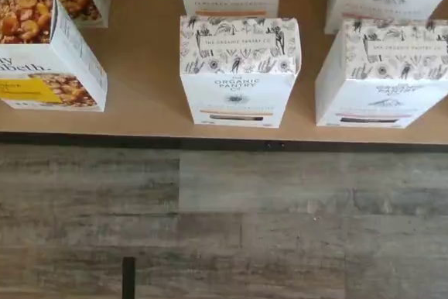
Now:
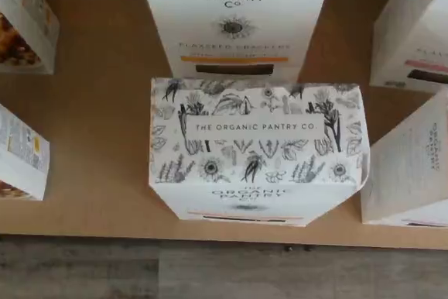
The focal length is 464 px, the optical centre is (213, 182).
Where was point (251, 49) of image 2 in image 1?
[241, 6]
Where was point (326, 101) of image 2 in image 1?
[276, 26]
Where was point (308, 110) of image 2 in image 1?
[267, 32]
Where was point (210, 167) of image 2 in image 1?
[213, 64]
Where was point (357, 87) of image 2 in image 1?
[293, 18]
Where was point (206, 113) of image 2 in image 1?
[211, 34]
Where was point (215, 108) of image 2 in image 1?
[215, 32]
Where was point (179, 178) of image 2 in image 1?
[196, 71]
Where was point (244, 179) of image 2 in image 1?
[231, 71]
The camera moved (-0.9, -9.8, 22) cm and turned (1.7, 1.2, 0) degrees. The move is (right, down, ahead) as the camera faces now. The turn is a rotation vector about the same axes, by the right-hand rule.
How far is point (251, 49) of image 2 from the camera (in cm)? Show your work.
In image 1: (241, 6)
Lens distortion: small
With the camera's turn undone = (241, 6) rotated by (-1.7, -1.2, 0) degrees = (231, 22)
Shift in y = 22 − 49 = -27 px
Pixels from centre = 22 − 182 = -160 px
Depth = (focal length × move down − pixels from centre × move ahead) / shift = (464 × (-9.8) − (-160) × 22) / (-27) = (-4547.2 − (-3520)) / (-27) = -1027.2 / (-27) = 38.0 cm
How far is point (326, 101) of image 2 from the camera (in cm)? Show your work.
In image 1: (276, 26)
Lens distortion: small
With the camera's turn undone = (276, 26) rotated by (-1.7, -1.2, 0) degrees = (266, 42)
Shift in x = 266 − 326 = -60 px
Pixels from centre = 266 − 213 = 53 px
Depth = (focal length × move right − pixels from centre × move ahead) / shift = (464 × (-0.9) − 53 × 22) / (-60) = (-417.6 − 1166) / (-60) = -1583.6 / (-60) = 26.4 cm
